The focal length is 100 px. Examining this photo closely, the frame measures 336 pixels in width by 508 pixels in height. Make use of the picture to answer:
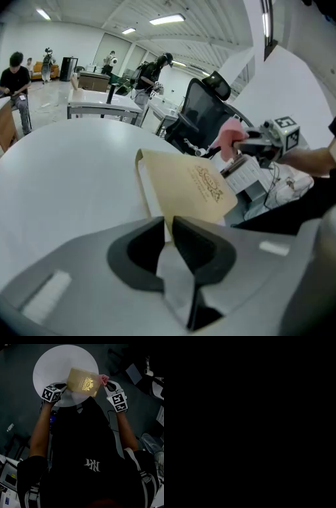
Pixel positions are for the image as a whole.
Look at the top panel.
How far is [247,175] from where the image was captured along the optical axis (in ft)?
5.446

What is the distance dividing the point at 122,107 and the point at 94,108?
0.261 metres

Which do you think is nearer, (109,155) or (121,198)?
(121,198)

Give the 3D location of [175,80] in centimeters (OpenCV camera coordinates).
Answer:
(44.0, -465.7, 426.6)

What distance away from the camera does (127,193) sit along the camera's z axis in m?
0.162

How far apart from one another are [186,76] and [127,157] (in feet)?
19.927

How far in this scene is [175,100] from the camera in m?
4.510

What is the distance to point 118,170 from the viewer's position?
18.2 cm

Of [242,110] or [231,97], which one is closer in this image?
[242,110]

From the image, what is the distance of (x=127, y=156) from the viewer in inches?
8.45

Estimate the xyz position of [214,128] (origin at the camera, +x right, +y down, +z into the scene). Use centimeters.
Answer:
(59.0, -50.8, 114.7)

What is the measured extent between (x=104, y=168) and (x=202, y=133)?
119.1cm

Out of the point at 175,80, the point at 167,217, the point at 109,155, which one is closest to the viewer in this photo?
the point at 167,217

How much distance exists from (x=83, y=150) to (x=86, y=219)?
0.139 m

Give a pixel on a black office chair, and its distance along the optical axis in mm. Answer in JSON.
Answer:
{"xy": [202, 118], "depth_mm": 1014}

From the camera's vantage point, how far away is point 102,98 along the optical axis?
0.745 metres

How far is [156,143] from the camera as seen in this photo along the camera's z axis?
310 mm

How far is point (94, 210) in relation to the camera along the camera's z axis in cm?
11.9
